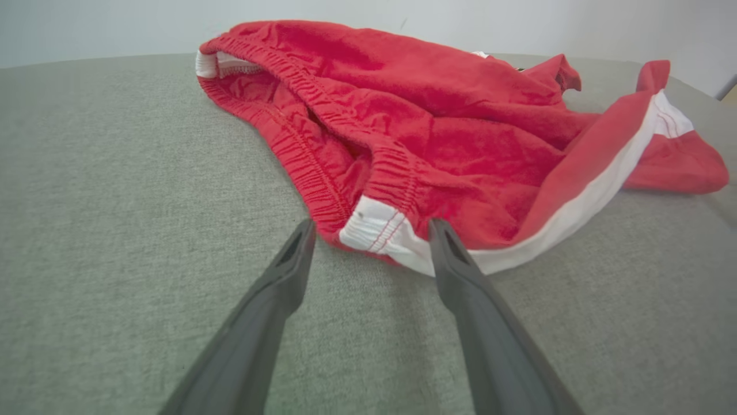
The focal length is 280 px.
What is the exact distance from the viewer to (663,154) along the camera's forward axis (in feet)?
0.638

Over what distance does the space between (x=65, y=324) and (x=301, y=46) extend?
7.55 inches

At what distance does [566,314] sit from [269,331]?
0.131 meters

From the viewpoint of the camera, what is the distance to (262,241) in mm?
130

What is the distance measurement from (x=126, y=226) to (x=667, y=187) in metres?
0.325

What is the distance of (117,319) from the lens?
0.103 m

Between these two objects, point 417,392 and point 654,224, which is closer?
point 417,392

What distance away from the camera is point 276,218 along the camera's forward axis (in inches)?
5.44

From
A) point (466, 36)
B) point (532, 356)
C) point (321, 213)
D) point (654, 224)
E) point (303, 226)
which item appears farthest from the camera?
point (466, 36)

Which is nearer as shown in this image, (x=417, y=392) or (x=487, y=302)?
(x=487, y=302)

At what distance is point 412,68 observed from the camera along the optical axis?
18.3 centimetres

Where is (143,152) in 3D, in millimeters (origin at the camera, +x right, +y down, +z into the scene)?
(-132, -40, 159)

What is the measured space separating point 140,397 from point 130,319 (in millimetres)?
29

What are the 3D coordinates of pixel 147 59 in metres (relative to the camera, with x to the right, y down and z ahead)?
(-0.205, -0.149, 0.248)

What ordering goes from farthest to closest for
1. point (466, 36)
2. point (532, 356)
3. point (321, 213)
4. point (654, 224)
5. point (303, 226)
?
point (466, 36) > point (654, 224) > point (321, 213) > point (303, 226) > point (532, 356)

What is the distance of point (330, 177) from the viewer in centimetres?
14.3

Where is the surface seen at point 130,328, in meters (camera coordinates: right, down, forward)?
(-0.090, 0.041, 0.102)

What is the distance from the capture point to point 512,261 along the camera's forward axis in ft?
0.380

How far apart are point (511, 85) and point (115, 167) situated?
239 millimetres

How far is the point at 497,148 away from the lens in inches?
6.43

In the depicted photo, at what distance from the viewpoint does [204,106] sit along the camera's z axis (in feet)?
0.640

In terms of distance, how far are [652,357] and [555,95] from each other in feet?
0.517
